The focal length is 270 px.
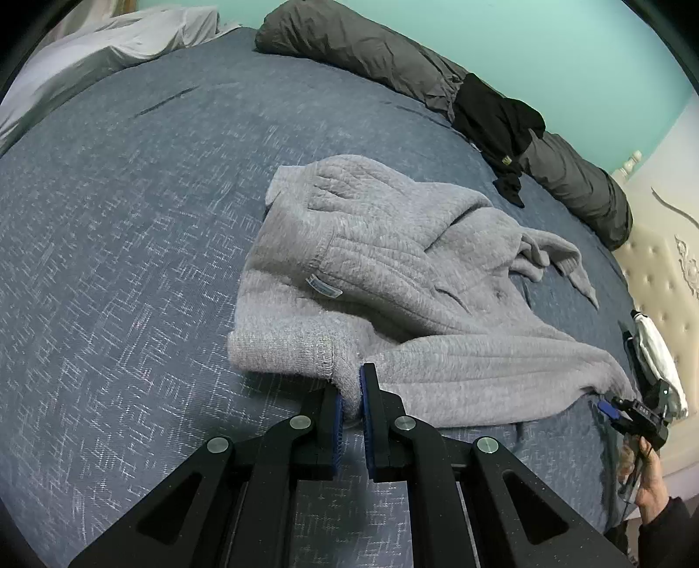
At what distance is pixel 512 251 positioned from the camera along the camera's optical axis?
9.46 inches

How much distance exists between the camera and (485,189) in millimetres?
491

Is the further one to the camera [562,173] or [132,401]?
[562,173]

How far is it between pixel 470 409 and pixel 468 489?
11.8 cm

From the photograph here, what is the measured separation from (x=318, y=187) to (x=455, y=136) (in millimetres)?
635

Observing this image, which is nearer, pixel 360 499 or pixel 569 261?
pixel 360 499

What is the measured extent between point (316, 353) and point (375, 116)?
537 millimetres

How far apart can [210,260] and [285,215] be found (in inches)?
3.15

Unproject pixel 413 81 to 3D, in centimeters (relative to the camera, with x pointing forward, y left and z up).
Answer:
(60.0, -19.0, 64.2)

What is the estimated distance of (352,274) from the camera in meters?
0.152

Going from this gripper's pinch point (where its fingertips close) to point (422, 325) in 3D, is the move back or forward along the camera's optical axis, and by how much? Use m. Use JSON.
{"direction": "forward", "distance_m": 0.037}

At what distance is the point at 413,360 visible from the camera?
153mm

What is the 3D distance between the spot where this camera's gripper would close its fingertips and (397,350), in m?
0.038

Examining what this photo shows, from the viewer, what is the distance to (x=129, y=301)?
0.144 meters

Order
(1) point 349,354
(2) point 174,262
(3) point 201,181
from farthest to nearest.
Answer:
1. (3) point 201,181
2. (2) point 174,262
3. (1) point 349,354

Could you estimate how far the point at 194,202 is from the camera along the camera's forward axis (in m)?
0.206

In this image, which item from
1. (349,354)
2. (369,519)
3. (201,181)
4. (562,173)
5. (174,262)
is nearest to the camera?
(349,354)

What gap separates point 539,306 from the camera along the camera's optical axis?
0.355 metres

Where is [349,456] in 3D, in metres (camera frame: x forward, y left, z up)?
(0.158, 0.001, -0.109)

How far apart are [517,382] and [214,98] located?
1.845 ft

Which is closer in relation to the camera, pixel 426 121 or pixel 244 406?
pixel 244 406

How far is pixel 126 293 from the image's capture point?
0.475 ft

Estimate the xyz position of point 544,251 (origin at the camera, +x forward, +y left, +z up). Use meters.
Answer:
(0.404, -0.367, 0.083)

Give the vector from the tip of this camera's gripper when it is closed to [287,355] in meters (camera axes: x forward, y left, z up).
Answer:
(-0.024, 0.026, 0.010)

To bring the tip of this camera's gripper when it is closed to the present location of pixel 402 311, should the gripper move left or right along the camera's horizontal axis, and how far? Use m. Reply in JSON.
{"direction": "right", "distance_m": 0.032}

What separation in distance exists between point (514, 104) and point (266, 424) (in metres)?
1.164

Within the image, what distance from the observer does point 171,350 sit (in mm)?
145
